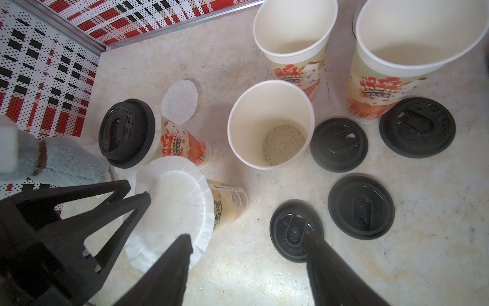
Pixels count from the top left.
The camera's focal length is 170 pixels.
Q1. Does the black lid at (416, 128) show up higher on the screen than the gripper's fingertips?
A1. Yes.

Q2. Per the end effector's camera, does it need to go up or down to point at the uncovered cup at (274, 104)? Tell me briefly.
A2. In the picture, up.

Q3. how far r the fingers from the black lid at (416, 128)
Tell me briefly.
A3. About 31.3 centimeters.

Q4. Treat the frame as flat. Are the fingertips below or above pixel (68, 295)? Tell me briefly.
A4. In the frame, the fingertips are above pixel (68, 295).

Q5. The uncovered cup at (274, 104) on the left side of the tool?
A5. No

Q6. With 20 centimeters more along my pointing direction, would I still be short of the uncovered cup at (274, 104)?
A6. No

